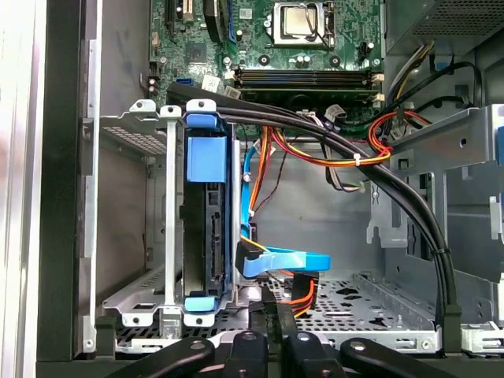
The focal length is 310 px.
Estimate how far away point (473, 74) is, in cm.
33.4
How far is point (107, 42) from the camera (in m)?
0.229
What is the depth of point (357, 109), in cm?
32.4
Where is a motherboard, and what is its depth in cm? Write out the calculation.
Position in the image: (294, 55)
Edge pixels: (150, 60), (381, 60)
Span in pixels = 381 - 150 = 231 px
Physical span ≈ 24.3 cm
Depth = focal length × physical span / span in pixels = 310 × 24.3 / 231 = 32.6 cm
